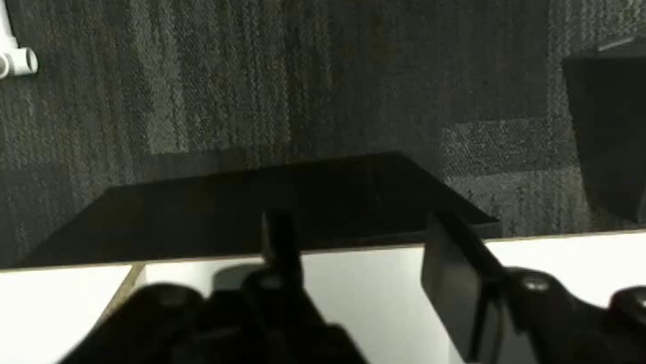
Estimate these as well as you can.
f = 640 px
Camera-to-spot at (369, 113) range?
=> 42.4 in
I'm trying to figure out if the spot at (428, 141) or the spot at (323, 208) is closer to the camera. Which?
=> The spot at (323, 208)
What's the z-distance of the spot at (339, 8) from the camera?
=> 41.1 in
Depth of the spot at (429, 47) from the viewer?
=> 41.9 in
